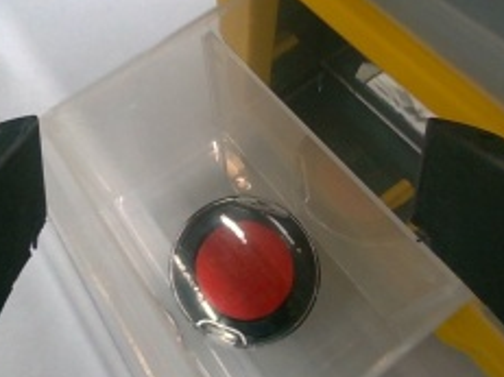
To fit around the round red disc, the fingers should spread 1.5 inches.
